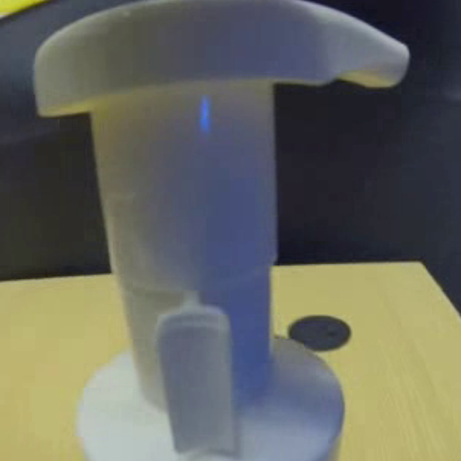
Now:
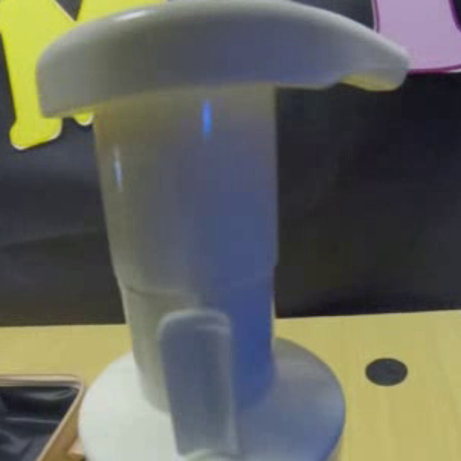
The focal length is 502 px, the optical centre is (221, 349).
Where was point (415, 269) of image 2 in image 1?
[361, 203]
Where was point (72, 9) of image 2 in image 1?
out of view
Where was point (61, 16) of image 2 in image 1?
out of view
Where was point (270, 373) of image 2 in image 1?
on the gripper
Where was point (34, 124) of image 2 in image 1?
out of view
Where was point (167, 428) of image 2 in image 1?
on the gripper
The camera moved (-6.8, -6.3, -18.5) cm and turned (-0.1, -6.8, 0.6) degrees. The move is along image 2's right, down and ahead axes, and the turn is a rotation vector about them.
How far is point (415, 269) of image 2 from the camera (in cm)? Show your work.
Same point in image 1: (361, 203)
Lens distortion: too large to triangulate
Depth by eye ≈ 73.7 cm
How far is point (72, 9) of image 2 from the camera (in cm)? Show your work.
Same point in image 1: out of view, so can't triangulate
Depth by eye ≈ 60.2 cm
